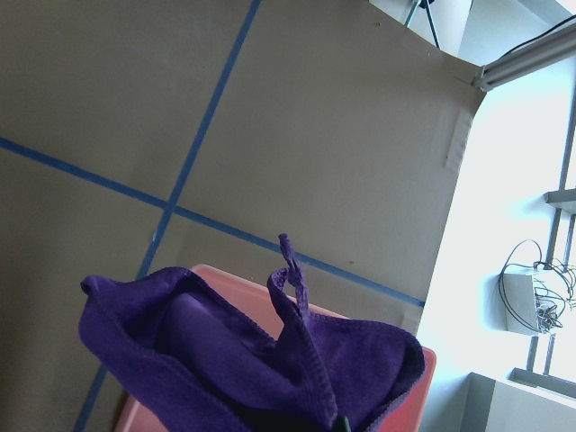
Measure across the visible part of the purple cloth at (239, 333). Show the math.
True span ≈ 19.7 cm
Edges: (80, 333), (409, 333)
Apparent span = 409 − 80 = 329 px
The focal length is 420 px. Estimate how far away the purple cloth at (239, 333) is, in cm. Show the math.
Depth = focal length × true span / apparent span = 420 × 19.7 / 329 = 25.1 cm
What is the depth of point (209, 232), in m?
0.514
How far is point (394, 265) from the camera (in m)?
0.614
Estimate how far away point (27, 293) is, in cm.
43.6
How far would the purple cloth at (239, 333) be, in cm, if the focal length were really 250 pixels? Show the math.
Depth = focal length × true span / apparent span = 250 × 19.7 / 329 = 15.0 cm
